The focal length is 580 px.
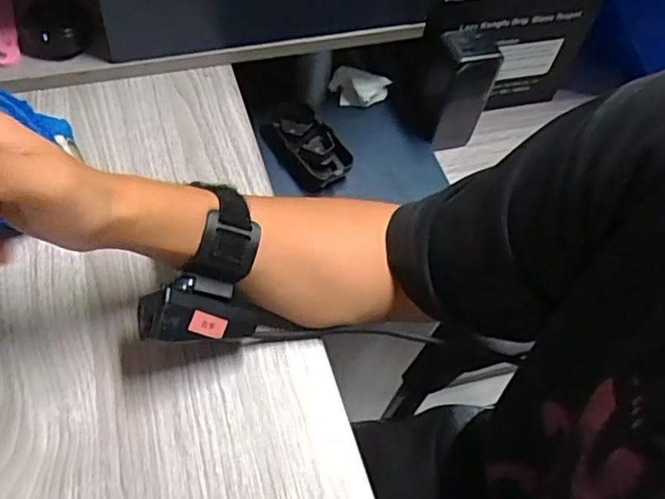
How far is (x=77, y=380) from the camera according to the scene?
36.2 centimetres

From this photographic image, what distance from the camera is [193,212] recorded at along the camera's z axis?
12.76 inches

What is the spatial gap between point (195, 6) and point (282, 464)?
422 mm

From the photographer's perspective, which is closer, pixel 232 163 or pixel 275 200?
pixel 275 200

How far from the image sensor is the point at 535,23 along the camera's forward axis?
0.607 metres

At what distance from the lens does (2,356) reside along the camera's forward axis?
0.365 metres

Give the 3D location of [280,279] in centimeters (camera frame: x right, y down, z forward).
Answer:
(-3.2, 1.8, 35.8)

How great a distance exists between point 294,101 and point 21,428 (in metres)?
0.416

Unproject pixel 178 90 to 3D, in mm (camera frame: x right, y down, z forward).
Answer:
(-141, -146, 513)

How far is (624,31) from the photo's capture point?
2.088 feet

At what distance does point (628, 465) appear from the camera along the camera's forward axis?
0.275 meters

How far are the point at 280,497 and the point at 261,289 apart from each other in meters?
0.121

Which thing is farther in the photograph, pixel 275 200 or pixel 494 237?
pixel 275 200

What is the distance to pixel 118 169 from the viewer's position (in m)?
0.458

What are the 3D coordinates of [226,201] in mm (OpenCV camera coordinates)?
(-63, -29, 339)

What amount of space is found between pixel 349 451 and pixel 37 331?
0.218m

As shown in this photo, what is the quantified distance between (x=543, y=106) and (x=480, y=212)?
0.430m

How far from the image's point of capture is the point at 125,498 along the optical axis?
0.332 meters

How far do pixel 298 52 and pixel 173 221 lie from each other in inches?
11.95

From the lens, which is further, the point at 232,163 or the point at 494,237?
the point at 232,163

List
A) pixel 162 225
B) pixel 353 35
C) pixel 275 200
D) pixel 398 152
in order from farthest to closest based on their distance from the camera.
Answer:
1. pixel 398 152
2. pixel 353 35
3. pixel 275 200
4. pixel 162 225

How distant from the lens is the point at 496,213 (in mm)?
343

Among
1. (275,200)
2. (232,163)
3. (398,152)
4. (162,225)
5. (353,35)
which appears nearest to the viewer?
(162,225)
